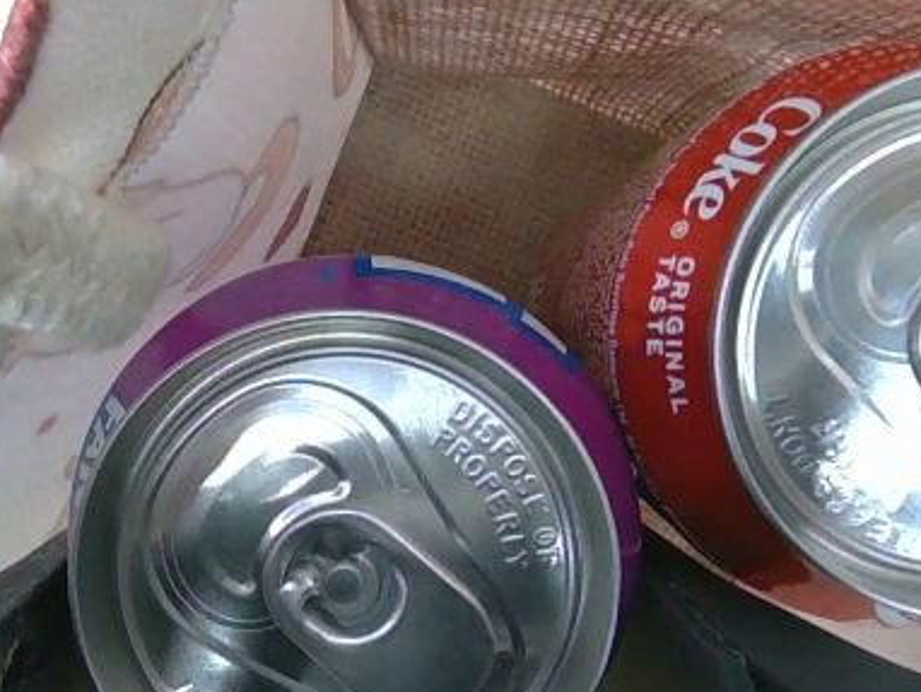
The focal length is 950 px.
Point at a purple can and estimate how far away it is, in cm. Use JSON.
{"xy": [355, 536], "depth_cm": 9.4}
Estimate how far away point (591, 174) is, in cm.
18.6
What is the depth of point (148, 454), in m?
0.10
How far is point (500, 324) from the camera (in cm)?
9.6
